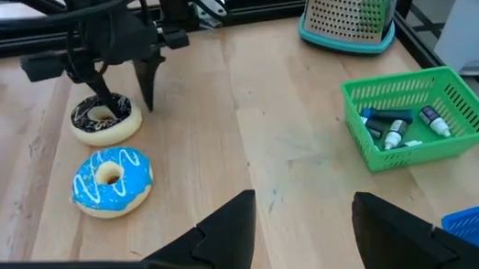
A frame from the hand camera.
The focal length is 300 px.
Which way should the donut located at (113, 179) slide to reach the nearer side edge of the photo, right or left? left
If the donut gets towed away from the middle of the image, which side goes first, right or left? left
